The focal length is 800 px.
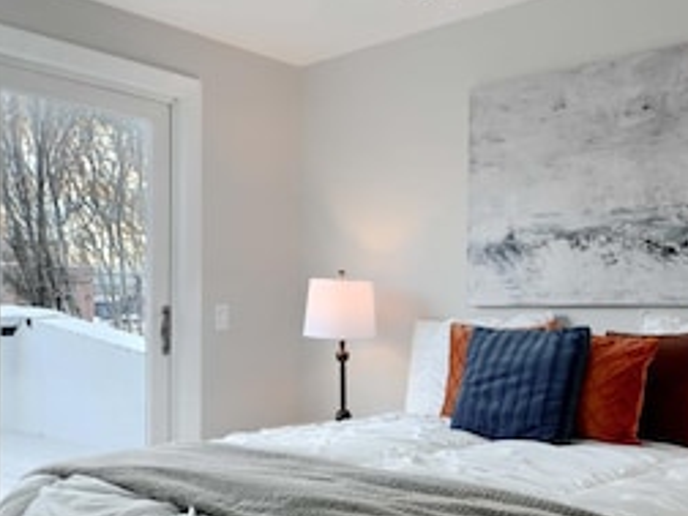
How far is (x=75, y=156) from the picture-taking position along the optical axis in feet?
11.3

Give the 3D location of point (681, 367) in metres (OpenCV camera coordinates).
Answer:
(1.04, 0.34, 2.49)

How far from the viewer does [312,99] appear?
14.0ft

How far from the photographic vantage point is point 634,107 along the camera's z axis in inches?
120

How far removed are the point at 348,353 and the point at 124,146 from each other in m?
1.44

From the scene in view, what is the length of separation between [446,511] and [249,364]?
2.53 m

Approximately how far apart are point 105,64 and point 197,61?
53 centimetres

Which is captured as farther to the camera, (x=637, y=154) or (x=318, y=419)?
(x=318, y=419)

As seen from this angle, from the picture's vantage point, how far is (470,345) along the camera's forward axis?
2.85 meters

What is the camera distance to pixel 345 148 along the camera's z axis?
4078 millimetres

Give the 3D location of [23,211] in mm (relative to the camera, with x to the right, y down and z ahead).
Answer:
(-1298, -181, 3240)

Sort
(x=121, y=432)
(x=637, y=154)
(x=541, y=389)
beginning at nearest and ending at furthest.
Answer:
(x=541, y=389) → (x=637, y=154) → (x=121, y=432)

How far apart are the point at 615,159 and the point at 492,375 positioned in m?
1.03

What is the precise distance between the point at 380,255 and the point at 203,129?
1032mm

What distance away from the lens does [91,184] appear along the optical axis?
3.50 m

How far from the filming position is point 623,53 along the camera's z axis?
311 centimetres

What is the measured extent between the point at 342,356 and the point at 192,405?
0.74m

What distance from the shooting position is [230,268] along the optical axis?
154 inches

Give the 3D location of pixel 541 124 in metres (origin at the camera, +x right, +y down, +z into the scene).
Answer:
(0.80, -0.53, 3.30)

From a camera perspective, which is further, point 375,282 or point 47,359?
point 375,282

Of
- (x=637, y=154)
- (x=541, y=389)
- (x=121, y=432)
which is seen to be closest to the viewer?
(x=541, y=389)

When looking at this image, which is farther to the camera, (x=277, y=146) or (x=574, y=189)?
(x=277, y=146)

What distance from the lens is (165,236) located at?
3.76 meters
